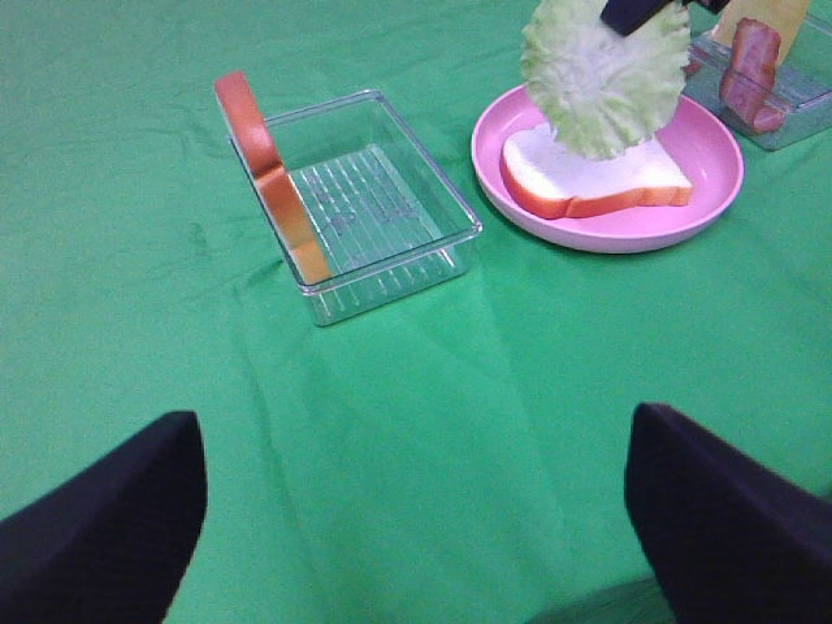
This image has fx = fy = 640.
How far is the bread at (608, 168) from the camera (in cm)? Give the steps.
Actual size ≈ 13.6 cm
Opposite edges: (502, 173), (676, 165)
Size in pixels = √((676 − 502)² + (173 − 165)²) = 174 px
Distance = focal length × actual size / size in pixels = 640 × 13.6 / 174 = 50.0 cm
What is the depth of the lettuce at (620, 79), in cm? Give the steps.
Actual size ≈ 10.2 cm
Opposite edges: (524, 78), (682, 81)
Size in pixels = √((682 − 524)² + (81 − 78)²) = 158 px
Distance = focal length × actual size / size in pixels = 640 × 10.2 / 158 = 41.3 cm
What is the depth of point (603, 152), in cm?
45.6
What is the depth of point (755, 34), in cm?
51.2
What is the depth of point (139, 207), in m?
0.531
